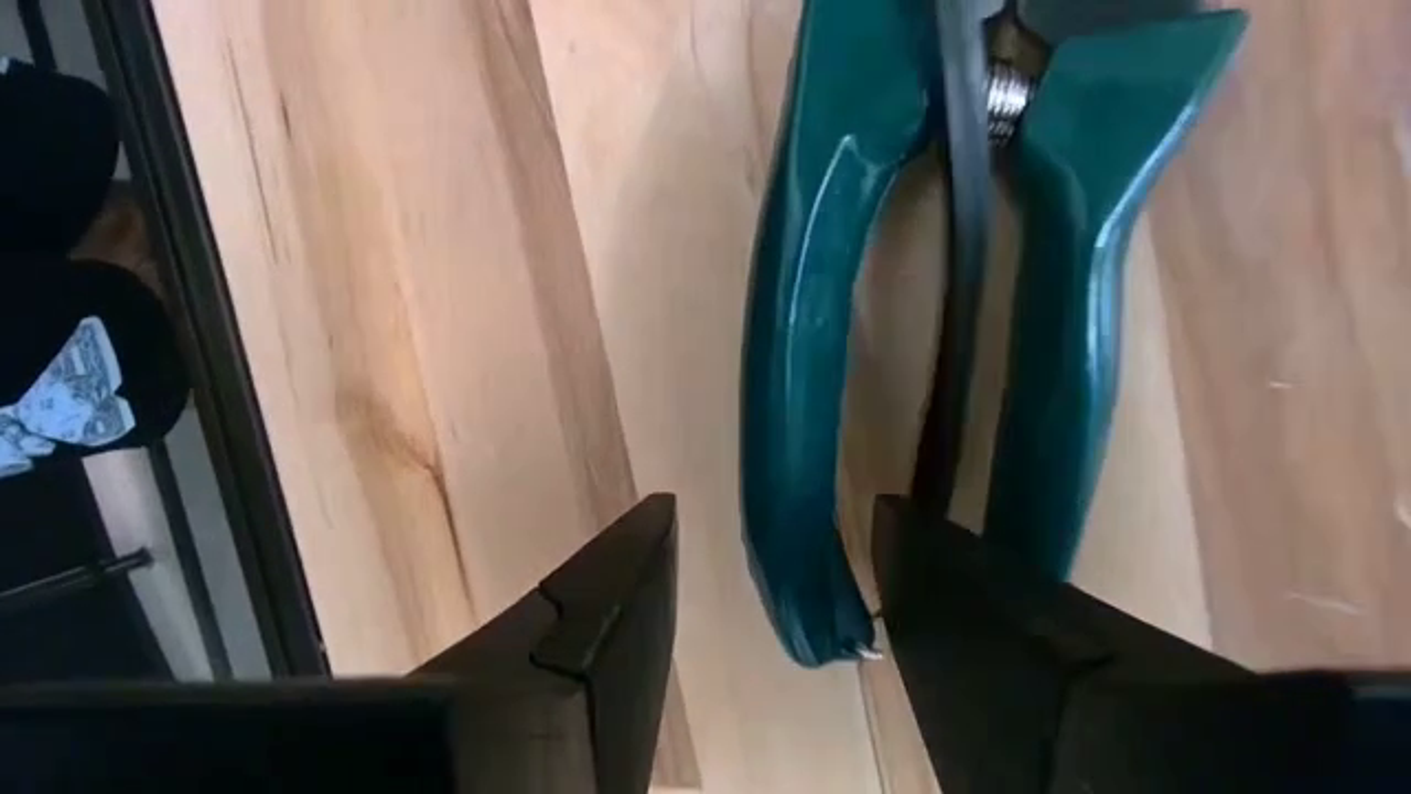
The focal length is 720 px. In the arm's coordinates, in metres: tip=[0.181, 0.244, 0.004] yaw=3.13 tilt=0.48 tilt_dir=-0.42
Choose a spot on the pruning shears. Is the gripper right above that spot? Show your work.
Pruning shears: at (796, 331)
Going straight down, the gripper lands at: (789, 519)
Error right in the picture: about 0.005 m
Error up in the picture: about 0.029 m
Picture right, in the arm's axes = (cos(yaw), sin(yaw)) = (cos(3.13), sin(3.13)) = (-1.000, 0.012)
Picture up, in the arm's axes = (-sin(yaw), cos(yaw)) = (-0.012, -1.000)
Move = error right * picture right + error up * picture up = 0.005 * (-1.000, 0.012) + 0.029 * (-0.012, -1.000) = (-0.005, -0.029) m
Target = tip + move = (0.181, 0.244) + (-0.005, -0.029) = (0.176, 0.215) m
Length of the move = sqrt((-0.005)^2 + (-0.029)^2) = 0.029 m
Lined up (within 0.02 m)? 0.029 >= 0.02, so no
